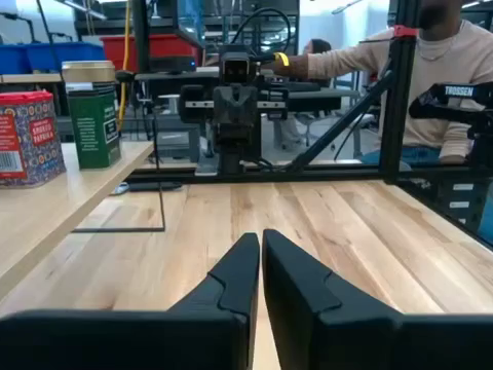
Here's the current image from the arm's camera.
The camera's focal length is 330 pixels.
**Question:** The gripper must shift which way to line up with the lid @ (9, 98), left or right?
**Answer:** left

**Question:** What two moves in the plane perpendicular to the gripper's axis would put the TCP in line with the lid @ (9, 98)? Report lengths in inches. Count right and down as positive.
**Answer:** [-7.9, -1.3]

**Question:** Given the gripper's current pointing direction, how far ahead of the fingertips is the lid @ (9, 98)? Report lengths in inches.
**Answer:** 7.6

